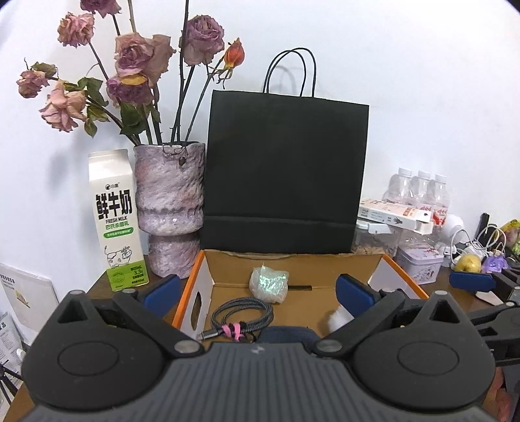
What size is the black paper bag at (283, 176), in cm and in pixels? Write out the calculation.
Physical span ≈ 25.5 cm
Opposite edges: (278, 253), (290, 95)
Apparent span = sqrt((290 - 278)^2 + (253 - 95)^2) = 158 px
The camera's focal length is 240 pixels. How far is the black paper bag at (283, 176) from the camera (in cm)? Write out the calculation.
Depth = focal length * physical span / apparent span = 240 * 25.5 / 158 = 38.7 cm
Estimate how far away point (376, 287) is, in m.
0.393
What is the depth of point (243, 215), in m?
0.387
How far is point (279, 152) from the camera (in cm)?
36.0
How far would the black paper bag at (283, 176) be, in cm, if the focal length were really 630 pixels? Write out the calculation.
Depth = focal length * physical span / apparent span = 630 * 25.5 / 158 = 101.7 cm
